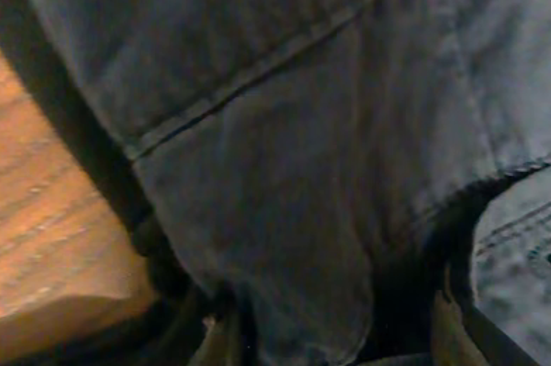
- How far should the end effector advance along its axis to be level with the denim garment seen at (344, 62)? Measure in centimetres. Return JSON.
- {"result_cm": 3.4}
